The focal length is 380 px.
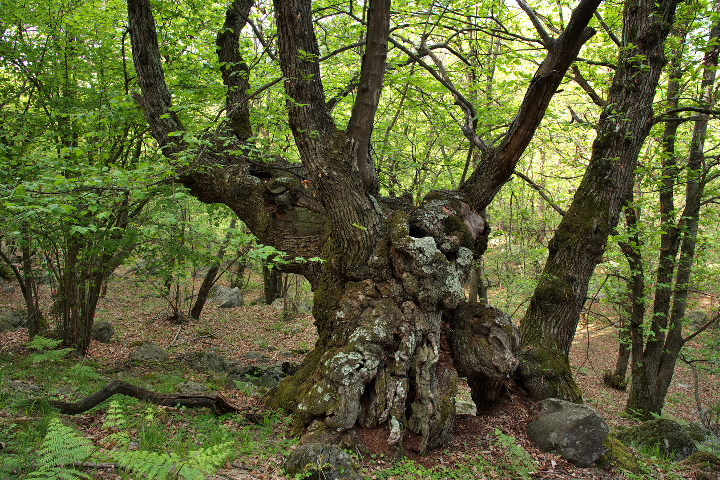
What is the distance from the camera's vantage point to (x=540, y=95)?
4.21m

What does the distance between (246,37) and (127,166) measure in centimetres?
405

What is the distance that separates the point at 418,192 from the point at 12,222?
6.59 meters

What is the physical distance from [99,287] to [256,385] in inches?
122

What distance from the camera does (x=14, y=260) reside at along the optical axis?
651 centimetres

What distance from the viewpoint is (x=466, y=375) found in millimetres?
4402

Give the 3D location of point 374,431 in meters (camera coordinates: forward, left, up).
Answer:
(3.57, -0.14, -1.82)

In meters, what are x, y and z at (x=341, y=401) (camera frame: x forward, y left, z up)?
(3.45, 0.17, -1.48)

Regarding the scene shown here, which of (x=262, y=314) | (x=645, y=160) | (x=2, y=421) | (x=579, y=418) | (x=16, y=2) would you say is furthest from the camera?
(x=262, y=314)

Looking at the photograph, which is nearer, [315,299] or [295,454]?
[295,454]

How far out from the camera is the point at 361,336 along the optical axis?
12.3ft

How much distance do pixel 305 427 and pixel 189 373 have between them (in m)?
3.57

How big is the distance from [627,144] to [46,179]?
6.45 meters

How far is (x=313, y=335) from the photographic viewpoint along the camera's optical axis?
11.1 metres

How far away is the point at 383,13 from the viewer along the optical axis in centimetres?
350

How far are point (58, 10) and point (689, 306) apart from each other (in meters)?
13.0

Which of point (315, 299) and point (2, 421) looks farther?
point (315, 299)

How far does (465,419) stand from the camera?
4.43m

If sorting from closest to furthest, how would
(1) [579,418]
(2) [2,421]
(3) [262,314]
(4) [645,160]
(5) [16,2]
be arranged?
(2) [2,421] → (1) [579,418] → (5) [16,2] → (4) [645,160] → (3) [262,314]

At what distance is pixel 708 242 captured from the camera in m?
7.55

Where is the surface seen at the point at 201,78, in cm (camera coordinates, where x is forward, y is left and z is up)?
(602, 253, 259)

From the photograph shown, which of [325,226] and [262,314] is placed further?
[262,314]

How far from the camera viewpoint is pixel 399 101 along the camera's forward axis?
8.73 metres
